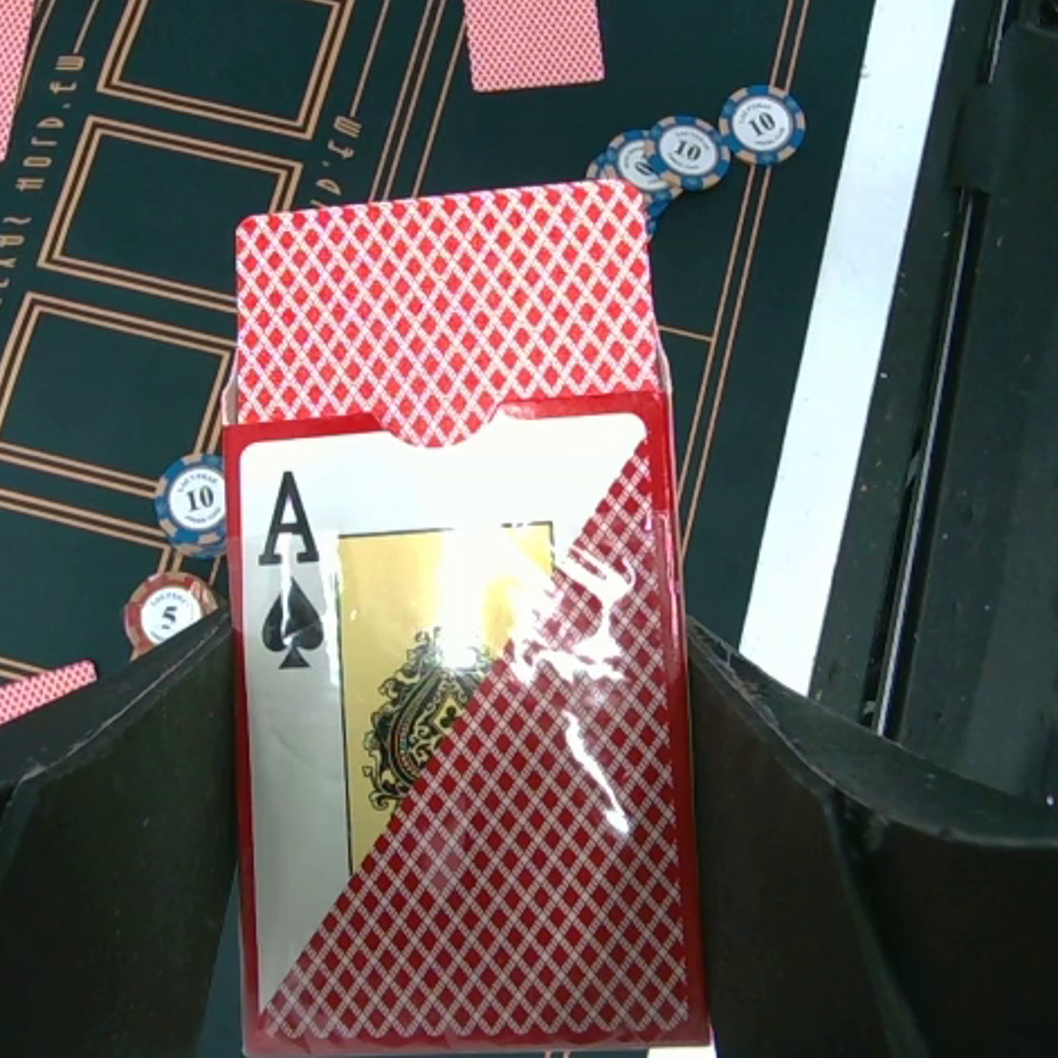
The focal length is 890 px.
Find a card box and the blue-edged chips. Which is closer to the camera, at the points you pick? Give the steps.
Card box: pixel (454, 877), depth ≈ 11.9 cm
Blue-edged chips: pixel (688, 147), depth ≈ 40.7 cm
Comparison: 11.9 < 40.7
Closer: card box
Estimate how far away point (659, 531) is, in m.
0.12
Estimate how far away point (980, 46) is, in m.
0.42
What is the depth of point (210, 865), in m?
0.05
